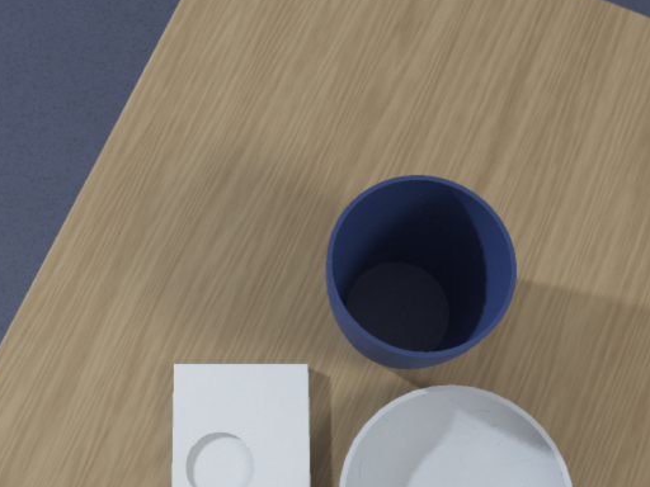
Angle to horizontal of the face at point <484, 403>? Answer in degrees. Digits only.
54
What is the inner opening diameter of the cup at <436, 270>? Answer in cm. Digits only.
8.8
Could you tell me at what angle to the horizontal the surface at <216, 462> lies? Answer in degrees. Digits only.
0
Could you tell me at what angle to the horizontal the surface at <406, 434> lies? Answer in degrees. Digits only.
34
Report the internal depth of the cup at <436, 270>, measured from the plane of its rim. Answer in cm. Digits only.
9.8
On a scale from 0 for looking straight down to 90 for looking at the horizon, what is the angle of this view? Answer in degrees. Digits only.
17
